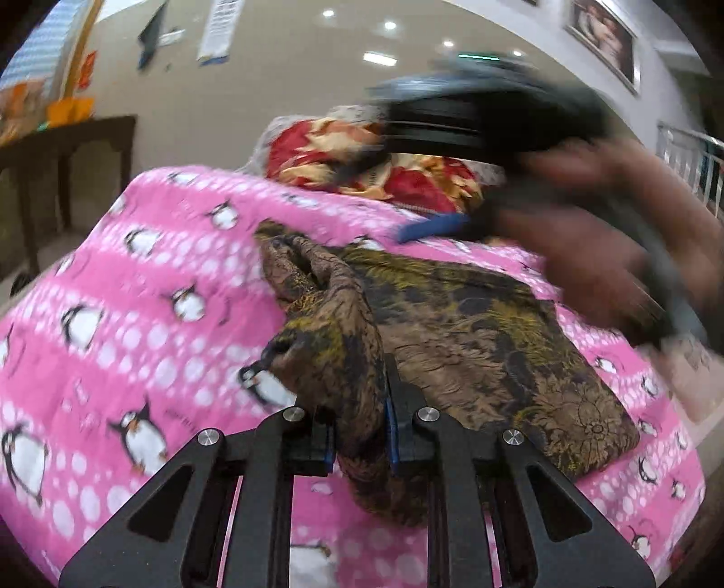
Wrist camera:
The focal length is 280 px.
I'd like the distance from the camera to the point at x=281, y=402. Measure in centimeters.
Roughly 17.3cm
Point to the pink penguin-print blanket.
x=136, y=294
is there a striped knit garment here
Nope
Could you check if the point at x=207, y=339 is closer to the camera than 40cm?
Yep
